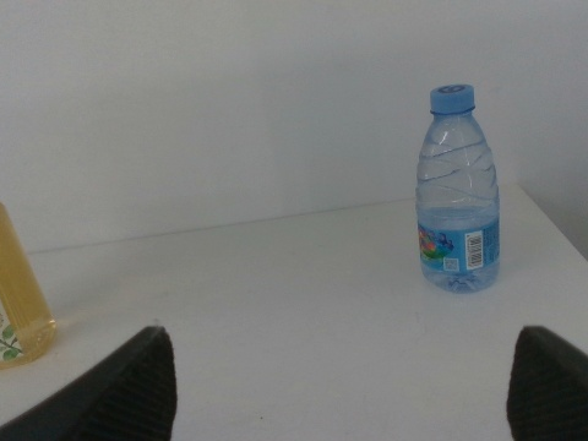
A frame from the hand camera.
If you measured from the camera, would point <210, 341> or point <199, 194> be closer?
Point <210, 341>.
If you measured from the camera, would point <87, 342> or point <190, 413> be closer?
Point <190, 413>.
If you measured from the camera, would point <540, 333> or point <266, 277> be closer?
Point <540, 333>.
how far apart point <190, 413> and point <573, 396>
32.5 cm.
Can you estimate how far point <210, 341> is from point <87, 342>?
10.9 cm.
